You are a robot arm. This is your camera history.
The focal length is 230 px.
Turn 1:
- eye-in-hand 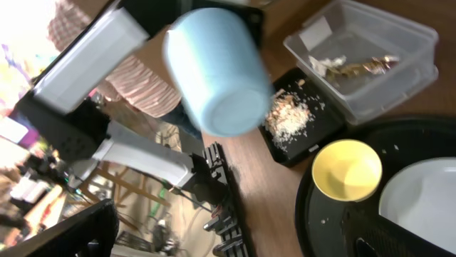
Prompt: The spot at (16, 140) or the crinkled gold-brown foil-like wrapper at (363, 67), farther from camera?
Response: When the spot at (16, 140) and the crinkled gold-brown foil-like wrapper at (363, 67) are compared by camera distance, the farther is the spot at (16, 140).

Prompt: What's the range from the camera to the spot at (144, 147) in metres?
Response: The depth of the spot at (144, 147) is 0.453 m.

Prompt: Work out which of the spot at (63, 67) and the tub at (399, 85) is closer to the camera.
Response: The nearer to the camera, of the spot at (63, 67) and the tub at (399, 85), is the spot at (63, 67).

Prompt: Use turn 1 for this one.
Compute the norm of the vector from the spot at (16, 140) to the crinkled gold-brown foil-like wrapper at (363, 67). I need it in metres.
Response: Going straight from the spot at (16, 140) to the crinkled gold-brown foil-like wrapper at (363, 67) covers 3.202 m.

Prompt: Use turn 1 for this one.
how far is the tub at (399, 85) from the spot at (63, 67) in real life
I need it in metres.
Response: Between the spot at (63, 67) and the tub at (399, 85), the distance is 0.584 m.

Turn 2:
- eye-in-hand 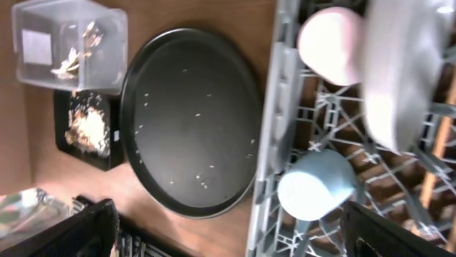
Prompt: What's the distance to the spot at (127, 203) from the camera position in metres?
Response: Judging by eye, the spot at (127, 203) is 0.596 m from the camera.

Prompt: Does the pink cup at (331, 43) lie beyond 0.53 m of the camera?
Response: No

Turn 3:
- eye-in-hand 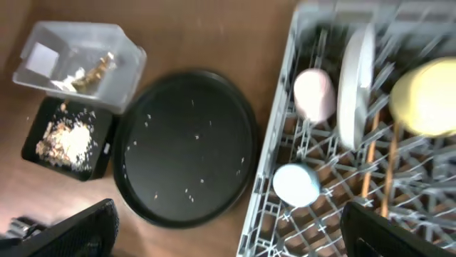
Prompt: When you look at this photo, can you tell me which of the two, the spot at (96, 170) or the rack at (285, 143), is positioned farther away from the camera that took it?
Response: Comparing the spot at (96, 170) with the rack at (285, 143), the object at greater depth is the spot at (96, 170).

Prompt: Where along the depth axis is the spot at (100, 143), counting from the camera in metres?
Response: The spot at (100, 143) lies at roughly 0.606 m from the camera.

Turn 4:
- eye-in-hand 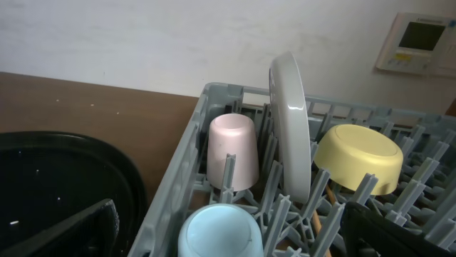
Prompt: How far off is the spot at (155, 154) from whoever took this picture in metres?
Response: Seen from the camera, the spot at (155, 154) lies at a depth of 0.394 m.

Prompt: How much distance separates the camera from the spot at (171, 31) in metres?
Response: The spot at (171, 31) has a depth from the camera of 0.547 m.

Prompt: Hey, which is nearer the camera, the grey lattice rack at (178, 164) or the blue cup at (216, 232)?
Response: Between the grey lattice rack at (178, 164) and the blue cup at (216, 232), the one closer to the camera is the blue cup.

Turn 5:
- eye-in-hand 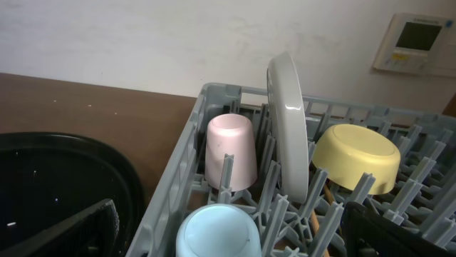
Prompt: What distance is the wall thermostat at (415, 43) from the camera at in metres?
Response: Judging by eye, the wall thermostat at (415, 43) is 0.520 m from the camera.

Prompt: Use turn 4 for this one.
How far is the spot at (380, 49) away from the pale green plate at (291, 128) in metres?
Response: A straight line from the spot at (380, 49) to the pale green plate at (291, 128) would be 0.486 m long.

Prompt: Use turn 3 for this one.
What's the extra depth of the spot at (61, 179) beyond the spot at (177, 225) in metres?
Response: Compared with the spot at (177, 225), the spot at (61, 179) is farther from the lens by 0.139 m.

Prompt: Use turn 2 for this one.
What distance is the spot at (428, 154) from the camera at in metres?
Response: The range from the camera to the spot at (428, 154) is 0.253 m.

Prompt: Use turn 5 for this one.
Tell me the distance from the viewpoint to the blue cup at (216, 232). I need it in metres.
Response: The photo places the blue cup at (216, 232) at a depth of 0.158 m.

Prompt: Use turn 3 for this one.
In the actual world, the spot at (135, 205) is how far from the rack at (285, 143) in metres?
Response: The straight-line distance between the spot at (135, 205) and the rack at (285, 143) is 0.362 m.

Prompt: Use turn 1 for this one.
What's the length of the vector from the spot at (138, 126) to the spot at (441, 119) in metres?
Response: The spot at (138, 126) and the spot at (441, 119) are 2.800 m apart.

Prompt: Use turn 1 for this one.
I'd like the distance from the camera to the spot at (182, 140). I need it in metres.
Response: The spot at (182, 140) is at a depth of 2.369 m.

